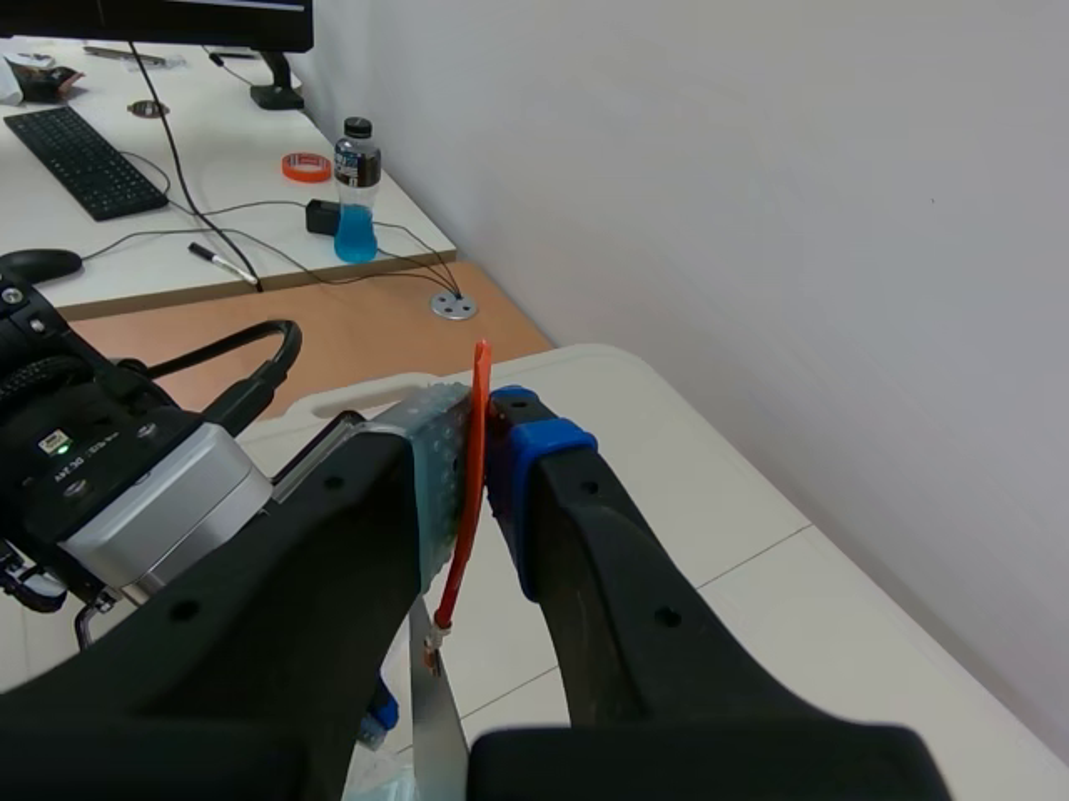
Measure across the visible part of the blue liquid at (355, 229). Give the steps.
True span ≈ 9.0 cm
Edge pixels: (355, 206), (355, 262)
Span in the image = 262 - 206 = 56 px
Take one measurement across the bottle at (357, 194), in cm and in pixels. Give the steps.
True span ≈ 22.7 cm
Edge pixels: (357, 117), (357, 262)
Span in the image = 262 - 117 = 145 px
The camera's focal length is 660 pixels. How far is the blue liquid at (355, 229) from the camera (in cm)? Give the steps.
Distance from the camera = focal length · true span / span in the image = 660 · 9.0 / 56 = 106.1 cm
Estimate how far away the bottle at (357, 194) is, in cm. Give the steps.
Distance from the camera = focal length · true span / span in the image = 660 · 22.7 / 145 = 103.3 cm
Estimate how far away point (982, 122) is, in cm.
49.8
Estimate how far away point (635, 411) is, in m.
0.61
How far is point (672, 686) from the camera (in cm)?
5.8
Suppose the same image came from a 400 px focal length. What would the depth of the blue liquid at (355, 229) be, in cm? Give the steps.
Distance from the camera = focal length · true span / span in the image = 400 · 9.0 / 56 = 64.3 cm
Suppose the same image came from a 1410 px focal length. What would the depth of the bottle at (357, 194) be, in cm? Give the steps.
Distance from the camera = focal length · true span / span in the image = 1410 · 22.7 / 145 = 220.7 cm
